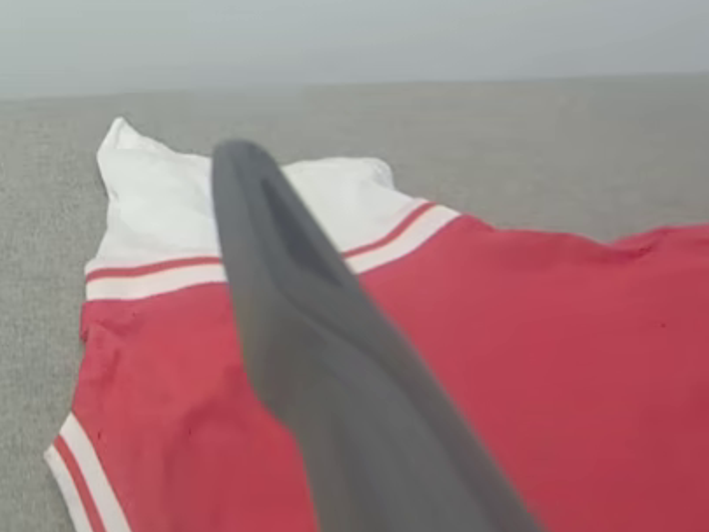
<question>How far does the camera sit from pixel (35,469)?</question>
<answer>About 26.8 centimetres.</answer>
<question>Quick check: how far is pixel (611,249) from pixel (363,111)?</question>
<answer>About 16.1 centimetres.</answer>
<question>What depth would a depth sensor at the camera report for pixel (611,249)?</question>
<answer>About 39.8 centimetres.</answer>
<question>What's the length of the vector from pixel (51,345) to pixel (35,469)?</question>
<answer>About 5.3 centimetres.</answer>
<question>What's the depth to pixel (244,6)?</question>
<answer>About 65.0 centimetres.</answer>
<question>Looking at this photo, what's the depth of pixel (51,345)?</question>
<answer>About 30.7 centimetres.</answer>
